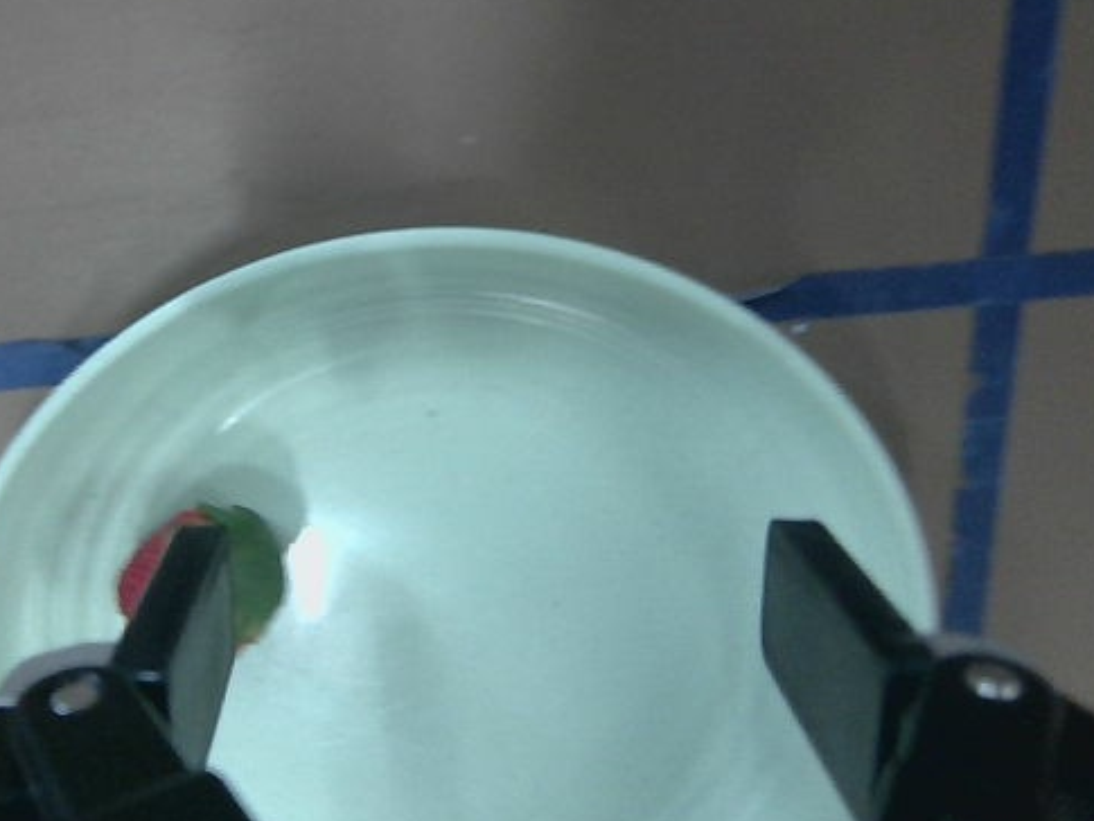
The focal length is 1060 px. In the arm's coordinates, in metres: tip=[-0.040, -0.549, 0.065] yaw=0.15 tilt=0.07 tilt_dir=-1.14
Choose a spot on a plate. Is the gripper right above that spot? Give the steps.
Plate: at (522, 449)
Going straight down, the gripper lands at: (479, 422)
Offset right in the image ≈ 0.009 m
Offset up in the image ≈ -0.006 m
Image right, in the arm's axes = (cos(yaw), sin(yaw)) = (cos(0.15), sin(0.15)) = (0.989, 0.149)
Image up, in the arm's axes = (-sin(yaw), cos(yaw)) = (-0.149, 0.989)
Move = offset right · image right + offset up · image up = 0.009 · (0.989, 0.149) + (-0.006) · (-0.149, 0.989) = (0.010, -0.005) m
New position = tip + move = (-0.040, -0.549) + (0.010, -0.005) = (-0.030, -0.554) m
Distance to move = √(0.010² + (-0.005)²) = 0.011 m
Lined up (within 0.02 m)? 0.011 < 0.02, so yes
